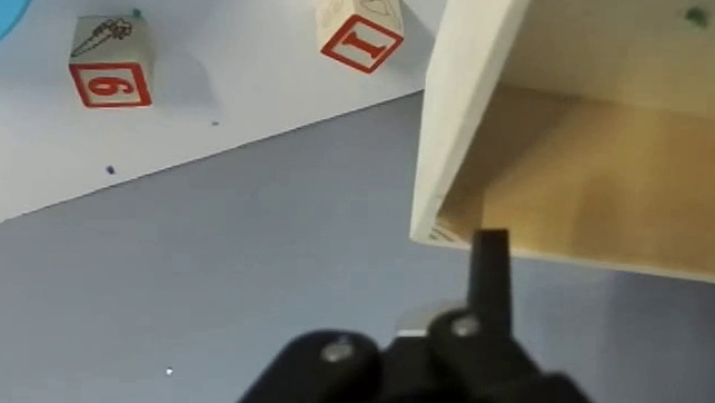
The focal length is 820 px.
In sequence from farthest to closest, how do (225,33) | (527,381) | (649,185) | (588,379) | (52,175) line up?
1. (52,175)
2. (225,33)
3. (588,379)
4. (649,185)
5. (527,381)

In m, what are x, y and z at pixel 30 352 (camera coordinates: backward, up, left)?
(-0.468, -0.079, 0.168)

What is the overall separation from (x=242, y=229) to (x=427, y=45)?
140 millimetres

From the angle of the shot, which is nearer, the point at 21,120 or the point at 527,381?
the point at 527,381

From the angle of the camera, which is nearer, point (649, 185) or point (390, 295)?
point (649, 185)

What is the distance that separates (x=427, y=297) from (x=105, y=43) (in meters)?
0.187

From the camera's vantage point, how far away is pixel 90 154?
482 millimetres

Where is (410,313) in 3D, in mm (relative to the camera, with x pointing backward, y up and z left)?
(-393, -53, -26)

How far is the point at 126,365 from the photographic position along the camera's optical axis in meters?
0.440

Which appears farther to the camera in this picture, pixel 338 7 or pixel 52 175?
pixel 52 175

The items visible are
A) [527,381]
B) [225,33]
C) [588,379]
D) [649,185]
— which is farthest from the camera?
[225,33]

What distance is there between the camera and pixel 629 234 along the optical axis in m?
0.226

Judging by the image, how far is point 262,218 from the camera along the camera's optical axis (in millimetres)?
454

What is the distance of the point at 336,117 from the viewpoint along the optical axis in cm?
47.2

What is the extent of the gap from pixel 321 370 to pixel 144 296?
0.361 metres

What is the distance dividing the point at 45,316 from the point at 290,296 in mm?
144

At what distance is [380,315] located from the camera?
397 millimetres

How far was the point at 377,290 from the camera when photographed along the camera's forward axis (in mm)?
405

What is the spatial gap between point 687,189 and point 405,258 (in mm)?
193

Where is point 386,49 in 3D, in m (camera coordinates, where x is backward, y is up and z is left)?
(-0.388, 0.072, -0.014)

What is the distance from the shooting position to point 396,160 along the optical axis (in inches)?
17.36

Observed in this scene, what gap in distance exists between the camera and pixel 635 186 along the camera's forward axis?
0.233 m

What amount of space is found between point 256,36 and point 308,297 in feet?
0.434
